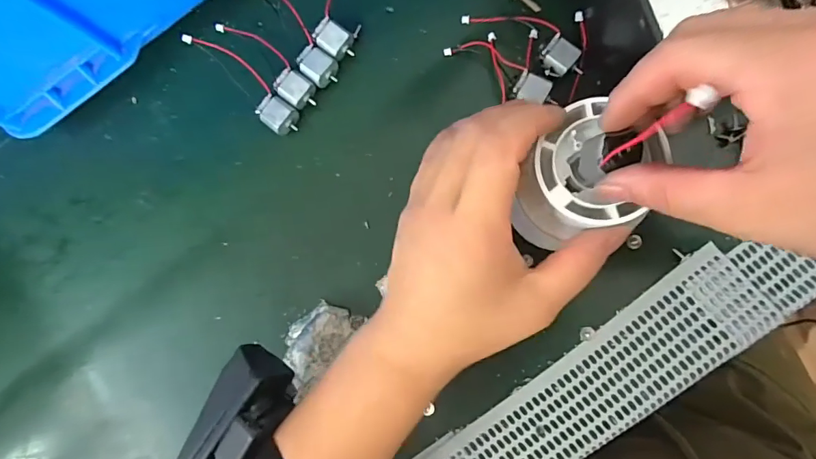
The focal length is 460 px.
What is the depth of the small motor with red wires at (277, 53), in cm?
29.8
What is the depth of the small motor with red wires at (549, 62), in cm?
27.5
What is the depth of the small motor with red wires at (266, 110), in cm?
28.6
